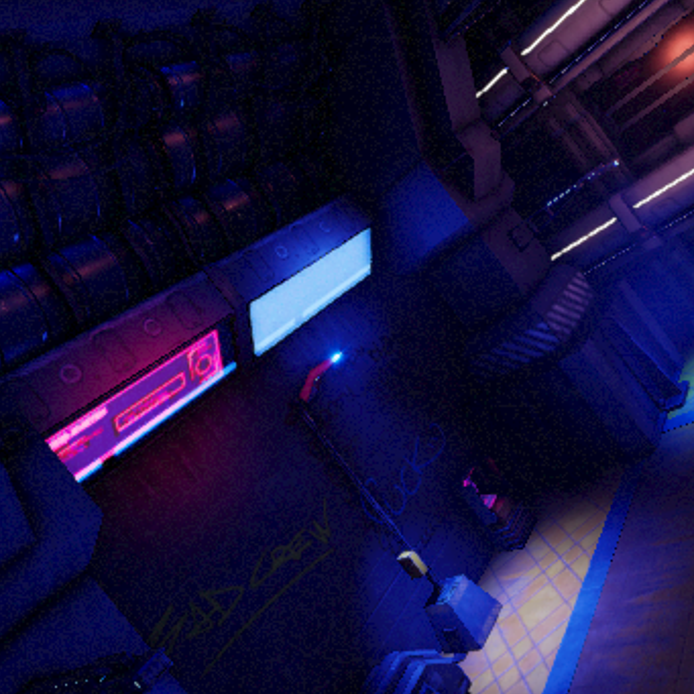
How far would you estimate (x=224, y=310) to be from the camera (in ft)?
40.4

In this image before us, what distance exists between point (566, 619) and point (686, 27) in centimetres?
1308

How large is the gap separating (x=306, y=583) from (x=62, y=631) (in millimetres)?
5711

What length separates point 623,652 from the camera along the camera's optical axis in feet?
32.5

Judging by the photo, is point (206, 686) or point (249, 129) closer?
point (206, 686)

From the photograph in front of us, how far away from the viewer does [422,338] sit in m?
16.9

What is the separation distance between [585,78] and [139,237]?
37.3ft

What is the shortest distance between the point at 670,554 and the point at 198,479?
824 cm

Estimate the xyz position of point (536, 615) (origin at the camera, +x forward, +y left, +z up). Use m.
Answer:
(12.22, -3.57, -4.91)

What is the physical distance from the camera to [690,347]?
17.1 m

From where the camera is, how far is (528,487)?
656 inches

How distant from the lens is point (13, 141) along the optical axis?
9.25 m

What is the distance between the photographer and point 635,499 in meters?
13.0

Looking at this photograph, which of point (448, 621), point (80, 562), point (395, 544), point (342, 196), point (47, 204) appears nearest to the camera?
point (80, 562)

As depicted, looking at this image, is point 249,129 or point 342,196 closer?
point 249,129

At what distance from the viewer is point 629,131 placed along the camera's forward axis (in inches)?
621

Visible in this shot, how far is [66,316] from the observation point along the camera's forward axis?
36.1ft

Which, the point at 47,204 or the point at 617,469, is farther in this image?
the point at 617,469

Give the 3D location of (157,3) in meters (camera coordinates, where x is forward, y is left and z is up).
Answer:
(10.12, 2.93, 5.44)

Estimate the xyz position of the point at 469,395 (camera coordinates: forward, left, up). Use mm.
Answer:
(17041, -3289, -1211)

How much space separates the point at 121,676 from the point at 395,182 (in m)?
12.3

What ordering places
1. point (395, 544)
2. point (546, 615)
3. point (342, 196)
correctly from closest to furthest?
point (546, 615), point (395, 544), point (342, 196)

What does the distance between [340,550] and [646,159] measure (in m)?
11.9
